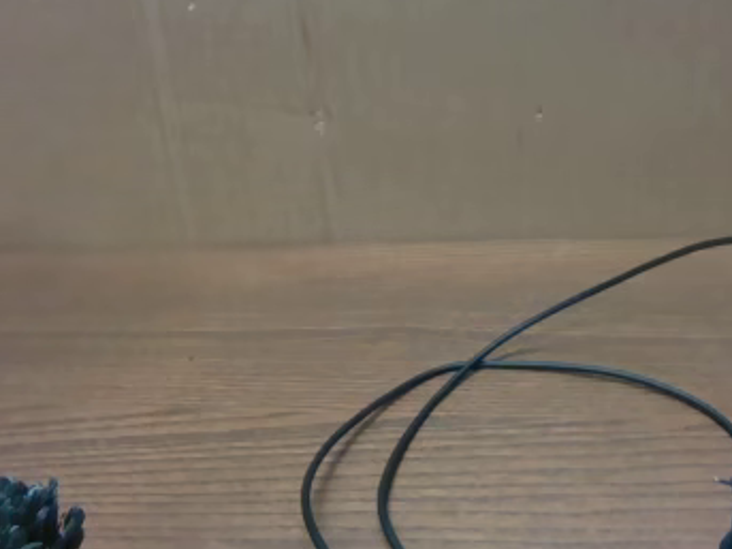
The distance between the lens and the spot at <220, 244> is 0.688 meters.
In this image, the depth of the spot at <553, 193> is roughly 0.603 meters.
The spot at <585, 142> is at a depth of 0.579 meters.
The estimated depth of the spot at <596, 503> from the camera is 0.337 meters.
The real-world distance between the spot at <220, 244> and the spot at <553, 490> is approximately 0.437 meters.
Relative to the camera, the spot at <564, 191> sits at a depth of 0.600 meters.
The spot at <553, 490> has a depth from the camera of 0.347 meters.
